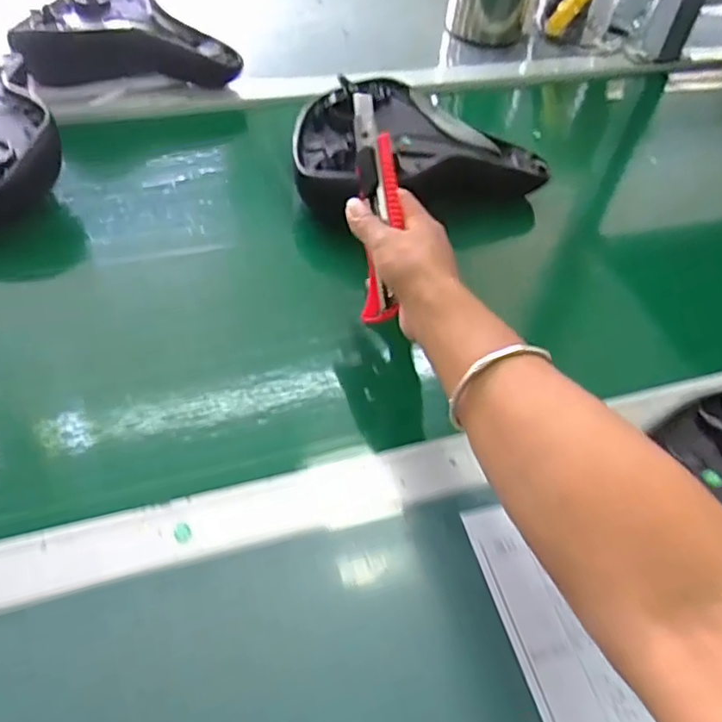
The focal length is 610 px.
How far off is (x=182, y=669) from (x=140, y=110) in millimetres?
593

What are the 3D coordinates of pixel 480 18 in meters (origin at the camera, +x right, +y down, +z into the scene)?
(0.166, -0.478, 0.894)

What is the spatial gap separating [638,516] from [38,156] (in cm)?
55.4

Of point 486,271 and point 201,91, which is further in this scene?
point 486,271

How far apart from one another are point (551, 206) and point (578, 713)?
93.1cm

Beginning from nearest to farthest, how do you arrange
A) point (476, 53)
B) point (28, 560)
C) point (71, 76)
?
1. point (28, 560)
2. point (71, 76)
3. point (476, 53)

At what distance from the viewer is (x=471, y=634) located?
372 mm

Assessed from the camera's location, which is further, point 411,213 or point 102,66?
point 102,66

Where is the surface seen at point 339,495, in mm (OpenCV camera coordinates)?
(-15, 90, 404)

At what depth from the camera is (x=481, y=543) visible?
0.379 m

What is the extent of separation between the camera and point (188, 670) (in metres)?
0.388

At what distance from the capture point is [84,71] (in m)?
0.709

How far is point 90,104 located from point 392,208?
1.433 ft

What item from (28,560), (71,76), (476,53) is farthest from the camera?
(476,53)

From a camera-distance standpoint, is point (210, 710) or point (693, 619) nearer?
point (693, 619)

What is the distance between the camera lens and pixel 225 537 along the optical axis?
14.66 inches

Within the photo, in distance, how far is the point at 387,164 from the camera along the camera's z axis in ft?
1.492

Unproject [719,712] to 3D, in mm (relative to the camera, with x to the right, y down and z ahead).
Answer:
(115, 113, 197)

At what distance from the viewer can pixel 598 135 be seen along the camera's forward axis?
1.008 meters

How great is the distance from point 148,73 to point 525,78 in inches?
22.89

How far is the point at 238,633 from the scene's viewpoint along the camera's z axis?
1.327 feet

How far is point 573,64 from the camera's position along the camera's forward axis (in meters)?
0.959

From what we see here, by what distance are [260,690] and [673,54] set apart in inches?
37.43
